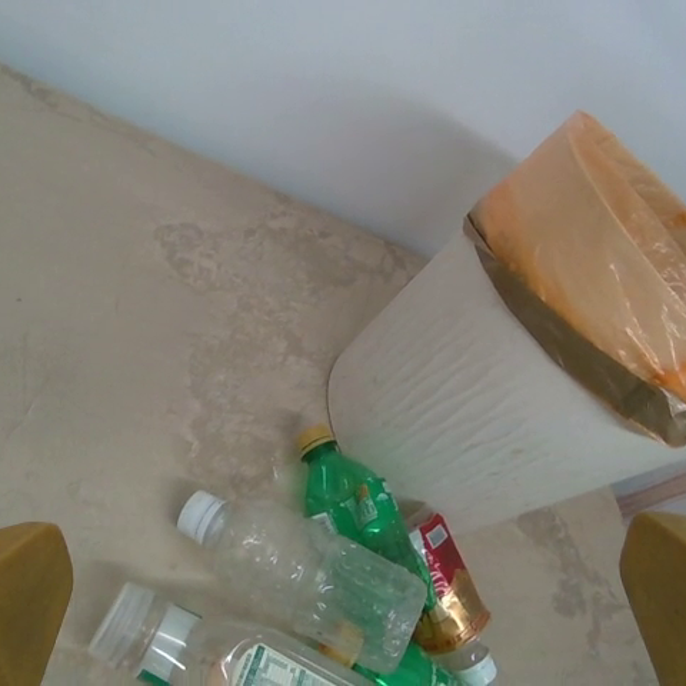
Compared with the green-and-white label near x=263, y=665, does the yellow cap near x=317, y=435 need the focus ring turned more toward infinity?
Yes.
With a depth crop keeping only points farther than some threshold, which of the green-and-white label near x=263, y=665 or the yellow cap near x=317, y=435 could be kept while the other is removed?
The yellow cap.
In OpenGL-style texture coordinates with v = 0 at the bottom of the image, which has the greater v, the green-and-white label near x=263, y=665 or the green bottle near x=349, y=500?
The green bottle.
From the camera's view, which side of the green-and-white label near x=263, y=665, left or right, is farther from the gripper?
Left.
